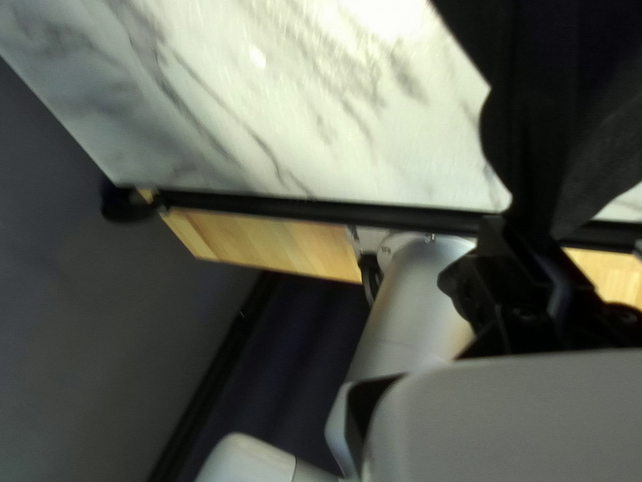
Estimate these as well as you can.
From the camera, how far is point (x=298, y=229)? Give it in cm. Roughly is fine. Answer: 54 centimeters
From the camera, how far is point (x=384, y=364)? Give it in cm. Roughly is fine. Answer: 39 centimeters
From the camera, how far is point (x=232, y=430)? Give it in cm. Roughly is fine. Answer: 78 centimeters
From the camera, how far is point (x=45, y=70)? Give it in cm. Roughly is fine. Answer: 46 centimeters
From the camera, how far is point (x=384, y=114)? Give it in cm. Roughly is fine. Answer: 35 centimeters
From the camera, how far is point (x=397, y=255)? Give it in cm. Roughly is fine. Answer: 48 centimeters
